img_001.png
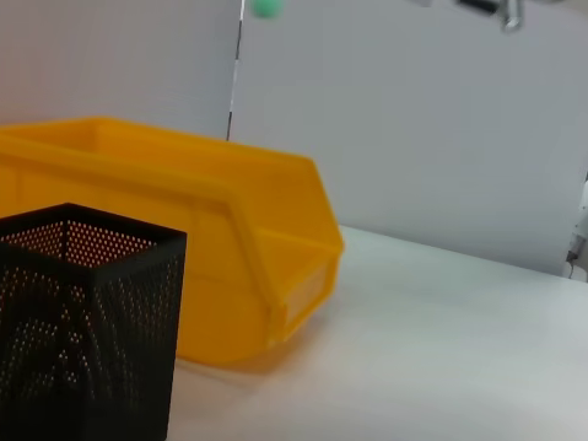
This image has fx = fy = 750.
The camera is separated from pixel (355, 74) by 83.6 cm.
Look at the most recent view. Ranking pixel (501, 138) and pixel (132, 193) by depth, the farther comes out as pixel (501, 138).
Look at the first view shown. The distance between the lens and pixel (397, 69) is 82.1 cm.
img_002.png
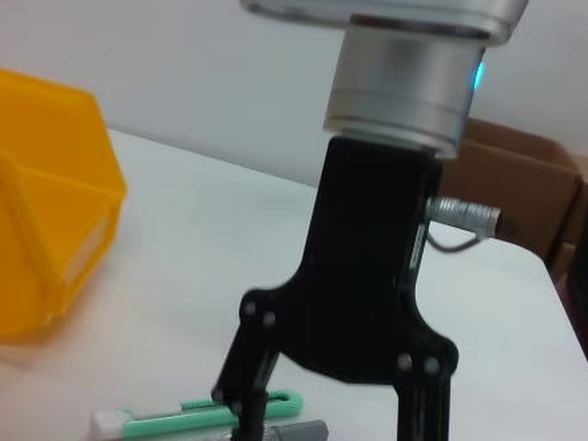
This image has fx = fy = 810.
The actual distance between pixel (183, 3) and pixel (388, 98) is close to 55.3 cm.
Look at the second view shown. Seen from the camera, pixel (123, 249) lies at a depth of 59.8 cm.
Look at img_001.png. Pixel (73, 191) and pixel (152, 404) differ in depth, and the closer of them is pixel (152, 404).
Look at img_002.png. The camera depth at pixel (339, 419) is 47.6 cm.
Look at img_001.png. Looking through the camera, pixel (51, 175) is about 46.3 cm away.
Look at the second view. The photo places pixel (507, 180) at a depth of 256.4 cm.
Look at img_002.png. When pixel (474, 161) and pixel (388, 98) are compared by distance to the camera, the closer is pixel (388, 98).
